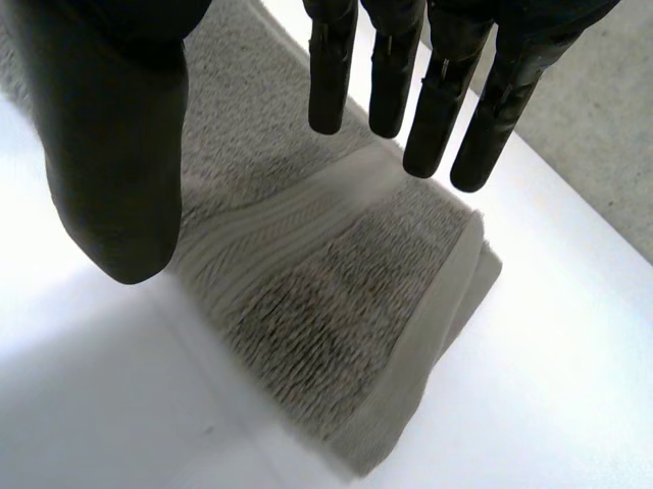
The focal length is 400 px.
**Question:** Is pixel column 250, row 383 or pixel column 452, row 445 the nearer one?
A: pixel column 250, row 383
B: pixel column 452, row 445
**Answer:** A

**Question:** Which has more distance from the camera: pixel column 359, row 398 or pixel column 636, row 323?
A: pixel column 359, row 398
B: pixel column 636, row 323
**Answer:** B

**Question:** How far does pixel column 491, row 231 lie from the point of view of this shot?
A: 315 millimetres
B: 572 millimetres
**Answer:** A

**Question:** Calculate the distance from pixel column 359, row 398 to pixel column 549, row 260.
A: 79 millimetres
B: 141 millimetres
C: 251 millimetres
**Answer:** C

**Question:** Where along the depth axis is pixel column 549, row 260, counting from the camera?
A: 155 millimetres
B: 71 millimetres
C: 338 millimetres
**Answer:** C

